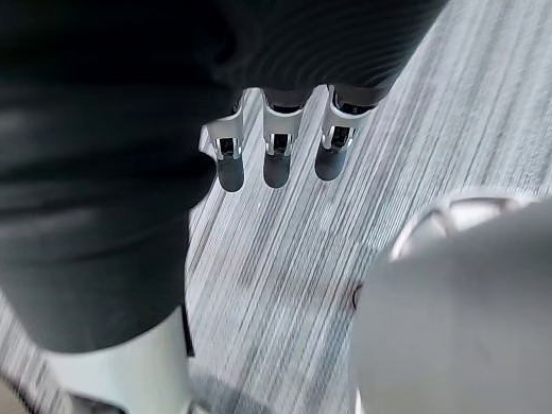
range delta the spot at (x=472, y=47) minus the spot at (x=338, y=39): 50 centimetres
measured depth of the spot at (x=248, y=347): 59 centimetres
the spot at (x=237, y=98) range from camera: 8 centimetres
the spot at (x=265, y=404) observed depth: 56 centimetres
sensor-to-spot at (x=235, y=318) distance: 60 centimetres
